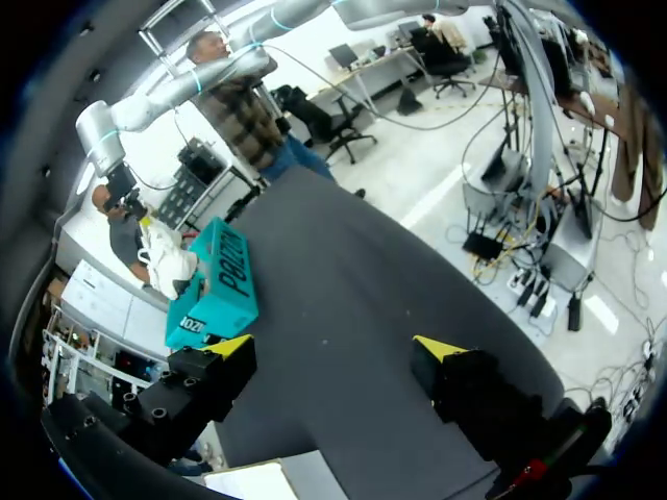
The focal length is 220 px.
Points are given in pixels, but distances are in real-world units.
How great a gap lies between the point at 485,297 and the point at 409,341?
14.4 centimetres

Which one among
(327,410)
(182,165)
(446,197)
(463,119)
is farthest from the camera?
(182,165)

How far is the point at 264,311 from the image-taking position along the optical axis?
54.1 centimetres

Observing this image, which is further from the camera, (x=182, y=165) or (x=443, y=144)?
(x=182, y=165)

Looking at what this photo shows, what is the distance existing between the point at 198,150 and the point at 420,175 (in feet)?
8.091

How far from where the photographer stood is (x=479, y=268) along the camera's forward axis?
0.892 meters

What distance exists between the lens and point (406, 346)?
0.321 metres

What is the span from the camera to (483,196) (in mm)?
835

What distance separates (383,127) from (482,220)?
78.73 inches

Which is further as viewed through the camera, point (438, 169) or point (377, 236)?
point (438, 169)

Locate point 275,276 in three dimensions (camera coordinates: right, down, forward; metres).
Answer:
(-0.162, 0.058, 0.593)

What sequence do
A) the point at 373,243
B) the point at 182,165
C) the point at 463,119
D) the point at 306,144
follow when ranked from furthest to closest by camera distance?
the point at 306,144, the point at 182,165, the point at 463,119, the point at 373,243

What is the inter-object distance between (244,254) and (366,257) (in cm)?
45.6

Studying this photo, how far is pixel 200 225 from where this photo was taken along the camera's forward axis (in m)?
2.986

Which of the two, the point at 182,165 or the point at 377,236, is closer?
the point at 377,236

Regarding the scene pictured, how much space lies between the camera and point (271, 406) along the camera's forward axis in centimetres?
37.4

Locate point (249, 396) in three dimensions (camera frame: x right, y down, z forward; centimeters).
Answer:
(-20.0, 33.2, 41.4)

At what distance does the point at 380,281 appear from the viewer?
1.354 ft

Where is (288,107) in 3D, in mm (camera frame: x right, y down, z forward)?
(-453, -1447, 1771)

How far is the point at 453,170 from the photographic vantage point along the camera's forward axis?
1446mm

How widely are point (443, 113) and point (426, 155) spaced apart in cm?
91.3

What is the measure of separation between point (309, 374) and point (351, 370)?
0.092 meters

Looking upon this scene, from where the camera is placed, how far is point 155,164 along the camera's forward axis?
2.117 metres
